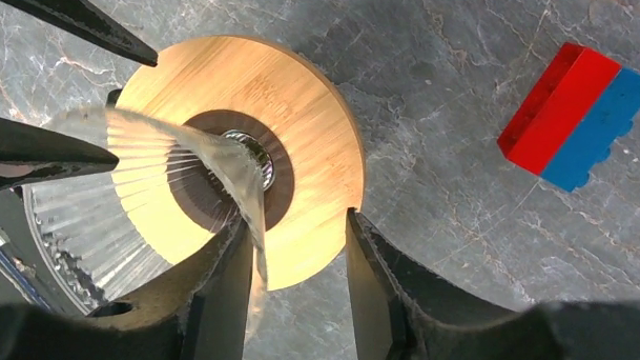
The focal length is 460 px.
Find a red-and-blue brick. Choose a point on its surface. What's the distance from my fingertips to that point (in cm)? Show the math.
Where the fingertips would meet: pixel (299, 222), depth ≈ 15.0 cm
Red-and-blue brick: pixel (586, 98), depth ≈ 21.6 cm
Ahead = object depth − fingertip depth = 21.6 − 15.0 = 6.6 cm
Right of the fingertips ≈ 13.7 cm
Down from the fingertips ≈ -5.1 cm
Distance = √(ahead² + right² + down²) = √(6.6² + 13.7² + (-5.1)²) = 16.0 cm
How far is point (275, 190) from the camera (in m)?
0.198
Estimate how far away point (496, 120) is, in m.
0.259
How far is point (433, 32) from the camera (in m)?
0.251
